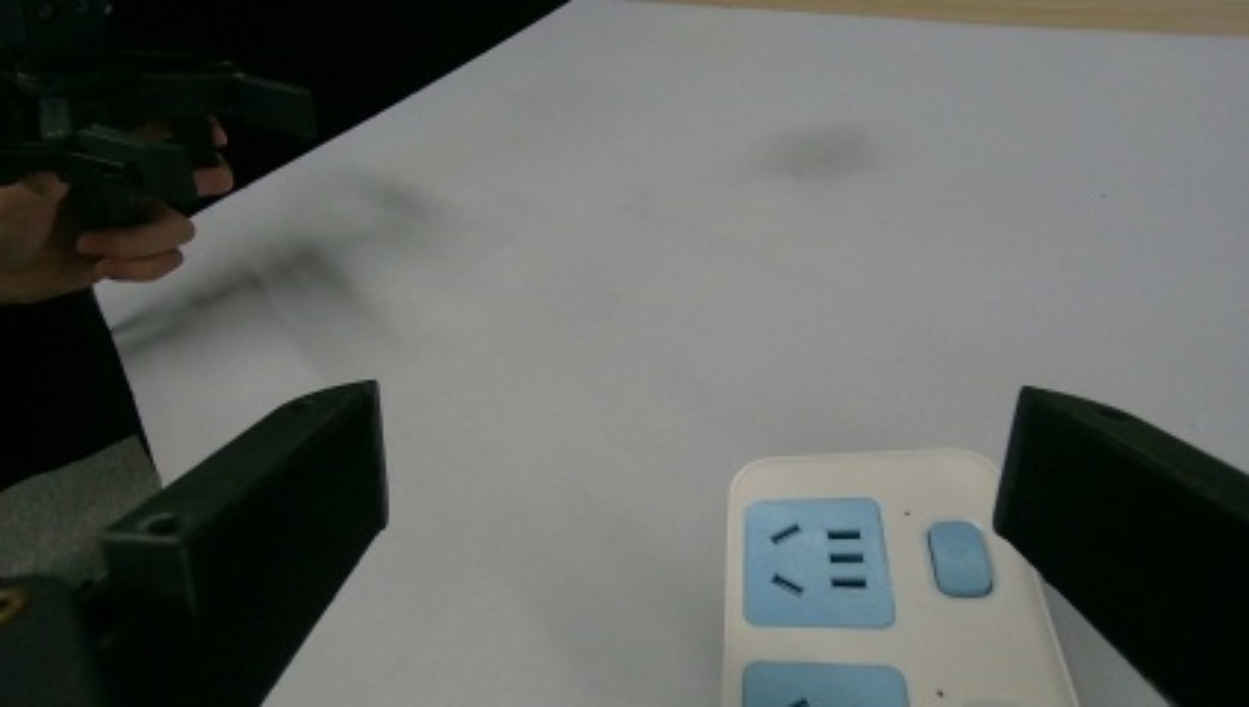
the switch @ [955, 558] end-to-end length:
0.017 m
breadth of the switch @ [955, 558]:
0.012 m
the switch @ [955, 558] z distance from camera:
0.148 m
